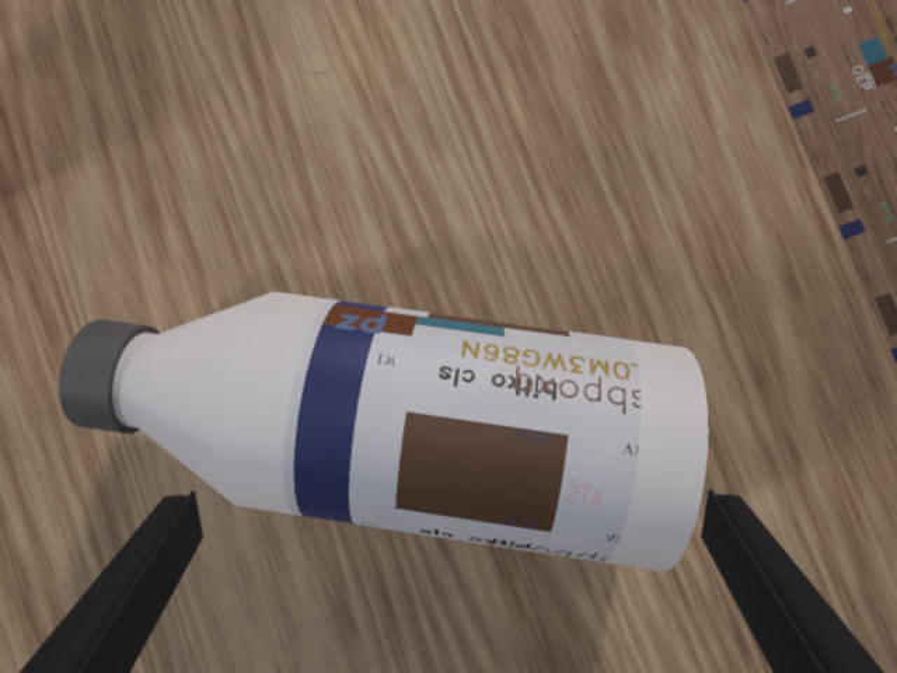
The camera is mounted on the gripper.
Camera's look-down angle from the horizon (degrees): 86°
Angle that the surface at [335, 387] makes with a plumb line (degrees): 76°
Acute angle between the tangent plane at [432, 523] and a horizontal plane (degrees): 51°
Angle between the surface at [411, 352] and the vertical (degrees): 53°
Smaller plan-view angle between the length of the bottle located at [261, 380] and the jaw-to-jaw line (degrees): 8°
